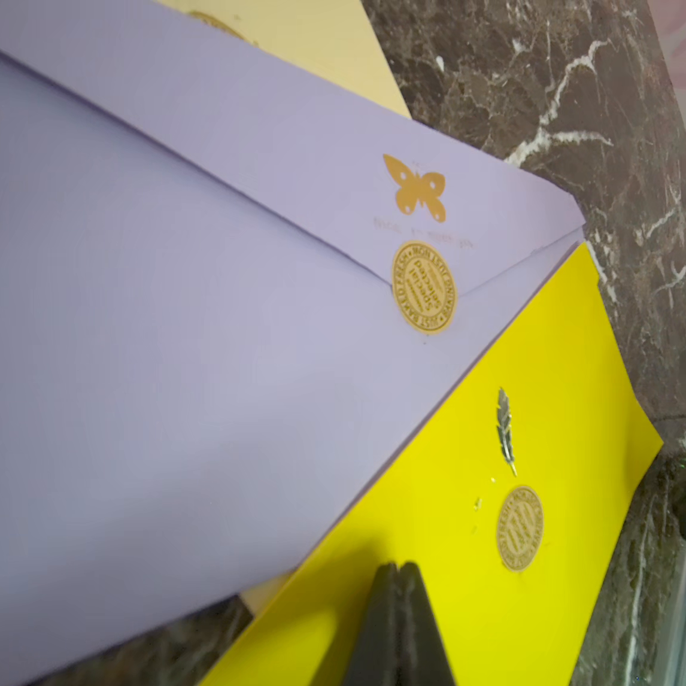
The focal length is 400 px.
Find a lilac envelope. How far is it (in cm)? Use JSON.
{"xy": [137, 372], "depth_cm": 6.9}
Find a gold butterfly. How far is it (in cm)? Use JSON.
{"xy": [417, 188], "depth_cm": 12.0}
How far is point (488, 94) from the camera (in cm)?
16.0
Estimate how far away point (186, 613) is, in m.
0.069
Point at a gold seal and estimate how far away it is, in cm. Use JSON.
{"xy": [425, 293], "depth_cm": 11.5}
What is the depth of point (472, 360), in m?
0.125
